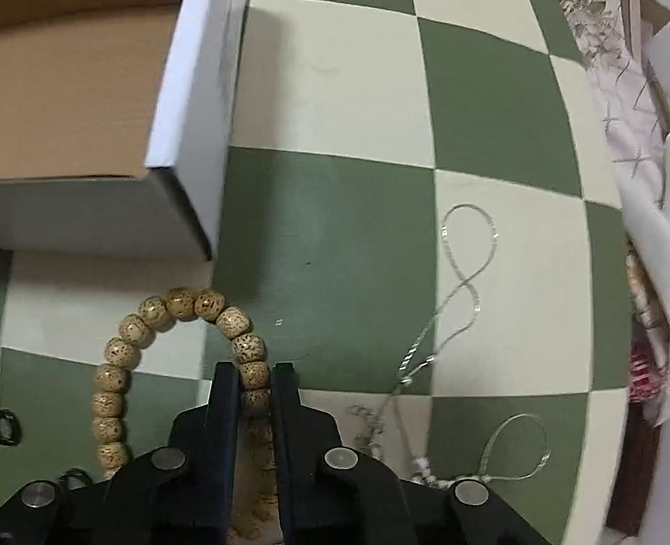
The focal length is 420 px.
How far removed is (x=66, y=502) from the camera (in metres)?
0.06

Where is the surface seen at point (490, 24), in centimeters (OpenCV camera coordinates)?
(8.4, -12.2, 17.7)

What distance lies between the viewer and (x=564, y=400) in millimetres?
147

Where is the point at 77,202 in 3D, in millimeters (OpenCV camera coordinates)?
(-52, -15, 74)

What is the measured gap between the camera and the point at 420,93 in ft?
0.52

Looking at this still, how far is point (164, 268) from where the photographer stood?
0.13 metres

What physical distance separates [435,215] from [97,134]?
5.06 inches

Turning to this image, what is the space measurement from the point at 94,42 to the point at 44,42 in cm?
2.8

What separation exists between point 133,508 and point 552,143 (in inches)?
7.79

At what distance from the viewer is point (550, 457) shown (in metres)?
0.14

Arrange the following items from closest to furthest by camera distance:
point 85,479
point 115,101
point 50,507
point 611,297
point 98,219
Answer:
point 50,507
point 98,219
point 85,479
point 115,101
point 611,297

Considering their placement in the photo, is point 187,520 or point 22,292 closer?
point 187,520

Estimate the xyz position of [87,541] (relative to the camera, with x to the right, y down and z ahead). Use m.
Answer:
(-0.043, 0.051, 0.056)

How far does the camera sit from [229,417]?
93mm

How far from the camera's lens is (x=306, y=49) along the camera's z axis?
0.510 ft

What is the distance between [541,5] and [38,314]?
29.4 cm

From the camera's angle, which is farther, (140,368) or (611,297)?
(611,297)

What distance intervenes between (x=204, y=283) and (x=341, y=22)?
125 mm

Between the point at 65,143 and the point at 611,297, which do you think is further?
the point at 611,297

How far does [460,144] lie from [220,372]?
0.12 m

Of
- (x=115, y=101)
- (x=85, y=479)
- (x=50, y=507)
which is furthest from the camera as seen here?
(x=115, y=101)

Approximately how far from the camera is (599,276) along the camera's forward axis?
160 mm

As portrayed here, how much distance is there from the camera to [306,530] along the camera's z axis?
0.07m
